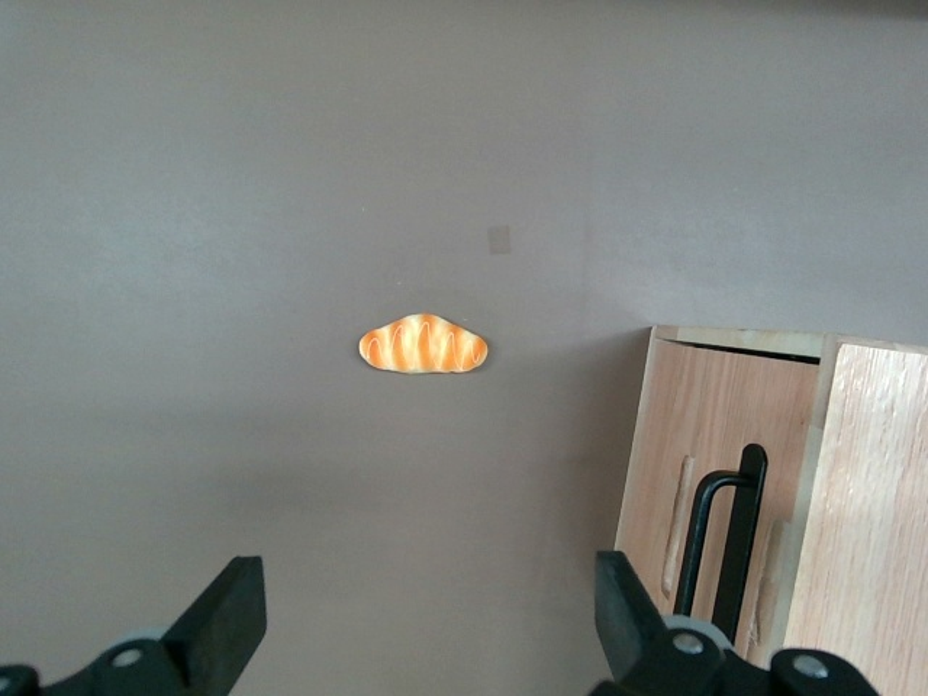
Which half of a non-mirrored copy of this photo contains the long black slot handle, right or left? right
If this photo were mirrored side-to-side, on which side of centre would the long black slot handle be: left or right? left
